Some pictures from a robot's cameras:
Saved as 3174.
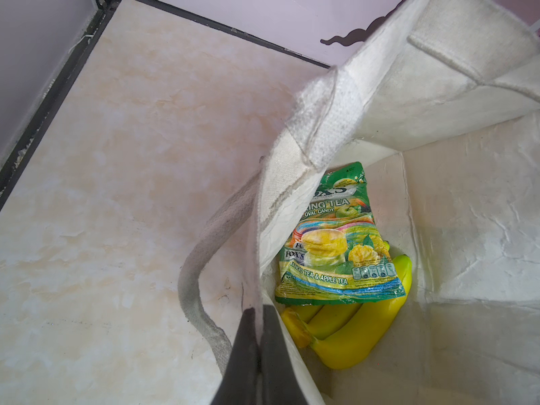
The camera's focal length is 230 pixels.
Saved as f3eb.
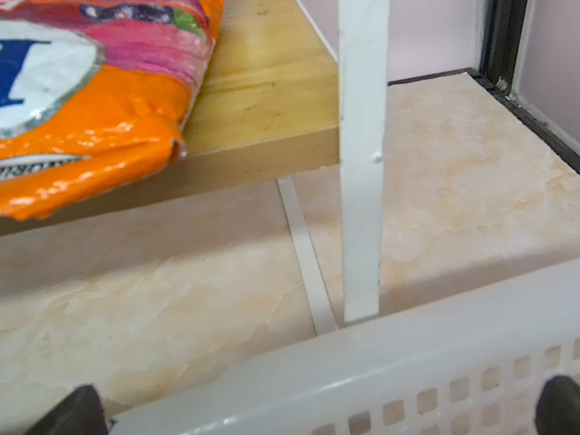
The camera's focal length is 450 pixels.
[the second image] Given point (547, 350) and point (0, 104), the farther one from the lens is point (547, 350).
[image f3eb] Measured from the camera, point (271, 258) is 31 centimeters away.
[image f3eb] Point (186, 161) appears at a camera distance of 11 centimeters.
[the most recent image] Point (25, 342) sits 28 centimeters from the camera.
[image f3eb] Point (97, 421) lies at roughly 10 centimeters from the camera.
